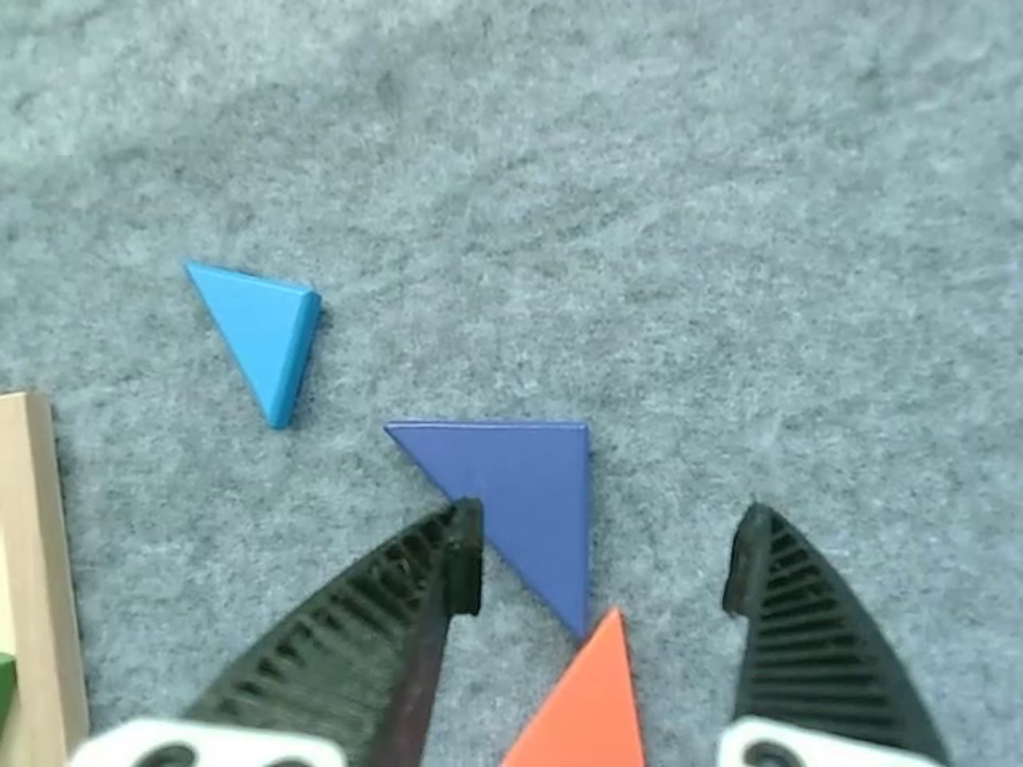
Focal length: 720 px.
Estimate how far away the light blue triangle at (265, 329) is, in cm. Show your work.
Real size ~ 2.4 cm
Endpoints: (230, 348), (321, 300)
Size in the image = sqrt((321 - 230)**2 + (348 - 300)**2) = 103 px
Distance = focal length * real size / size in the image = 720 * 2.4 / 103 = 16.8 cm
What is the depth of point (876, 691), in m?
0.083
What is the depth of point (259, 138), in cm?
18.9
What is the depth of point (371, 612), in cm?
9.6
